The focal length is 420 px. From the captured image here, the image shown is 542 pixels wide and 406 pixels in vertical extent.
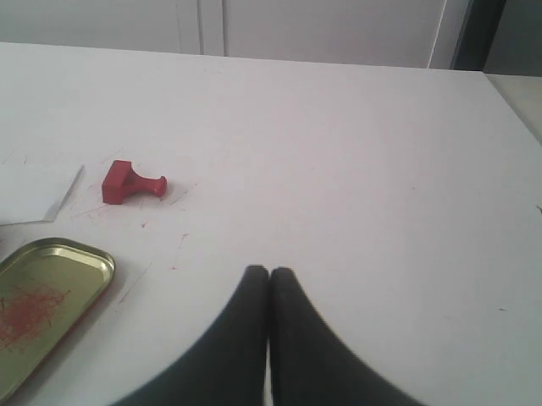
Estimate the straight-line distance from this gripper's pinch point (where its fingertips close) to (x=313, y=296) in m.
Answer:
0.200

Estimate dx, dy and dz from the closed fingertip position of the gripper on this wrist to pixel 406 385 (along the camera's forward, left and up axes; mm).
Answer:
(137, -84, -92)

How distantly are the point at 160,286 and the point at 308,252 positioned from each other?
0.120 metres

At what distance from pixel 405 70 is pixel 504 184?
0.970ft

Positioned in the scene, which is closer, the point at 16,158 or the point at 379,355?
the point at 379,355

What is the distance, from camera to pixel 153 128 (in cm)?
51.0

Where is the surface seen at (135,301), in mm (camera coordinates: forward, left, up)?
(308, 99, -87)

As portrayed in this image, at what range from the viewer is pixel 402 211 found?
387mm

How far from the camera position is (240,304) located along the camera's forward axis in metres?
0.092

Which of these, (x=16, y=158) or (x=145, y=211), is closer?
(x=145, y=211)

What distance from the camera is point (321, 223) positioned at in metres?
0.374

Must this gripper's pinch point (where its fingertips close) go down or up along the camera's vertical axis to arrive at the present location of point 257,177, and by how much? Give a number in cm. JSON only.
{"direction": "up", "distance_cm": 3.8}

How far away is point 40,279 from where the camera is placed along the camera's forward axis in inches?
12.66

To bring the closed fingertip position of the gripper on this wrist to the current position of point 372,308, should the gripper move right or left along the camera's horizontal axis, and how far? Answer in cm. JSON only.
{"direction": "right", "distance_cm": 7.4}

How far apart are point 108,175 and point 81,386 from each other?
196 millimetres

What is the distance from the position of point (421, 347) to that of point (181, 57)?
588mm

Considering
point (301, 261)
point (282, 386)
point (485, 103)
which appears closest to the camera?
point (282, 386)

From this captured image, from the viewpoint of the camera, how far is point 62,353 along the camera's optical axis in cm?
27.4

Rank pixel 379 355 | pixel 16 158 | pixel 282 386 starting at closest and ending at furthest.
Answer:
1. pixel 282 386
2. pixel 379 355
3. pixel 16 158

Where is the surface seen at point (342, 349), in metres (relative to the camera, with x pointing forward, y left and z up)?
(0.072, -0.012, -0.029)

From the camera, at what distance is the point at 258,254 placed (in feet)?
1.130

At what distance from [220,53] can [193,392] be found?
817 millimetres

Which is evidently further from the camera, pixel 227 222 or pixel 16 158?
pixel 16 158

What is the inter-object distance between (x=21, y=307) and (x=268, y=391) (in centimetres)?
30.4

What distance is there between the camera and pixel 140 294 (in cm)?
31.2

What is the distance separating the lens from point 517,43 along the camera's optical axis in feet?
2.412

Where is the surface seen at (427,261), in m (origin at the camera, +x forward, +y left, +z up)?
(0.338, -0.126, -0.064)
